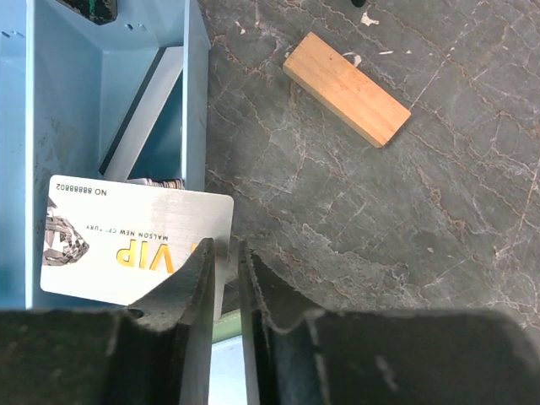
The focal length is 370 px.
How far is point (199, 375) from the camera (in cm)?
8.2
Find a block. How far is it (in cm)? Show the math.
Pixel: (317, 67)
Endpoints: (295, 49), (396, 132)
Size in the image = √((396 - 295)² + (132 - 49)²) = 131 px
Actual size ≈ 7.4 cm
Depth = focal length × actual size / size in the image = 370 × 7.4 / 131 = 20.9 cm
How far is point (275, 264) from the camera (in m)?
0.230
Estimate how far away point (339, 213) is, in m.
0.224
